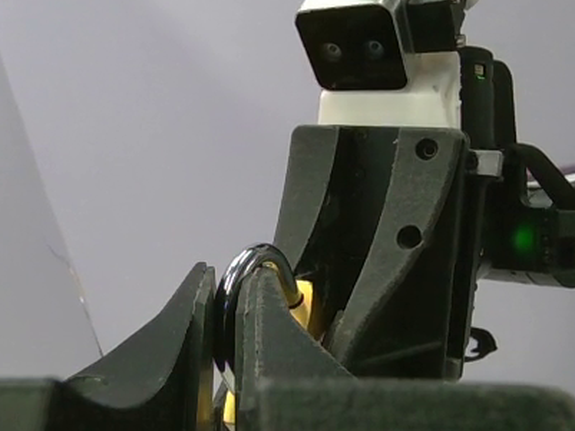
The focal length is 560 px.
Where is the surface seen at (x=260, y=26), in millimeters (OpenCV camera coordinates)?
(-37, -255, 754)

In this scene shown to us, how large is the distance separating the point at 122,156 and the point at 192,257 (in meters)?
0.195

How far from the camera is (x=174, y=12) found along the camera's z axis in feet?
2.568

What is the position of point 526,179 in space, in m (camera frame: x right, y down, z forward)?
(0.123, -0.019, 0.294)

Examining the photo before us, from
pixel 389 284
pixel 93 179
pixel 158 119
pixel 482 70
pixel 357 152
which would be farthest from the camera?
pixel 93 179

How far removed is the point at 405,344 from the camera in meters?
0.195

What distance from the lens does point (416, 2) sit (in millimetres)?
209

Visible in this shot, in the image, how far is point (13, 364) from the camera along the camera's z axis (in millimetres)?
829

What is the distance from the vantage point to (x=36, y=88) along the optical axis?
35.12 inches

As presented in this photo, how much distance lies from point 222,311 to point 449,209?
10.6 cm

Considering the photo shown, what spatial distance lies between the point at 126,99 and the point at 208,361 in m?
0.824

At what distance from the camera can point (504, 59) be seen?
0.676m

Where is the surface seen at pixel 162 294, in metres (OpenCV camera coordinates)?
(-0.211, 0.133, 0.942)

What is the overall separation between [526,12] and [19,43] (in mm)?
742

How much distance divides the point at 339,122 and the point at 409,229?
0.056 metres

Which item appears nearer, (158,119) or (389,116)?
(389,116)

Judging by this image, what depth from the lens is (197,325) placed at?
3.93 inches

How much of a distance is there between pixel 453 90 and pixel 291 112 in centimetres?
56.9

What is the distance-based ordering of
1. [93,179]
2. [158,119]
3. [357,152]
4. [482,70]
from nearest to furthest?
[357,152], [482,70], [158,119], [93,179]

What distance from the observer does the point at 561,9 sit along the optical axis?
2.112 feet

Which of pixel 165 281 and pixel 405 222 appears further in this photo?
pixel 165 281

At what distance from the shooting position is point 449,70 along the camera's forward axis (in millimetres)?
221

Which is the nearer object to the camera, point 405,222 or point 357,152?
point 405,222
